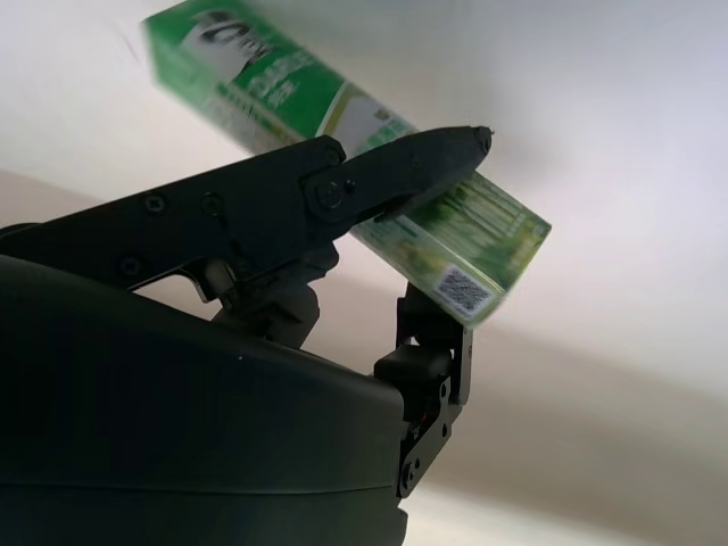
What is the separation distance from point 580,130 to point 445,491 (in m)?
0.567

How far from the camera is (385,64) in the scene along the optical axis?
195mm

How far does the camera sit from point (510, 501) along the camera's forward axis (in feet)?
2.038

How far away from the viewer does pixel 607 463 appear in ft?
2.040

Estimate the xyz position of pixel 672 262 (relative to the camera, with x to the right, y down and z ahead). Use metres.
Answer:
(0.169, -0.007, 0.250)

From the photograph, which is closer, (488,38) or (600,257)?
(488,38)

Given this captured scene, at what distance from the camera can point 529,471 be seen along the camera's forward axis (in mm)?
632

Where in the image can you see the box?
(478, 233)

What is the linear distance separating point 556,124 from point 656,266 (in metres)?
0.130

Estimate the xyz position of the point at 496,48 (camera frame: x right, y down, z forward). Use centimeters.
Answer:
(4.6, -8.5, 16.7)

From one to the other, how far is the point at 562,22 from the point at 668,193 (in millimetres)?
99

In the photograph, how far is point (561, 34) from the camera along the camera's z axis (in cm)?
15.3

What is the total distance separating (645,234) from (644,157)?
6.3 centimetres

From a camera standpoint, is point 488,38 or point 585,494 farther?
point 585,494

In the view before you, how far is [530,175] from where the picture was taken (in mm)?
219

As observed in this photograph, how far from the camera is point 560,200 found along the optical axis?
229mm

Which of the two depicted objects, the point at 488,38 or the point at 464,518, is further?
the point at 464,518

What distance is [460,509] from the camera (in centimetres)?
59.8
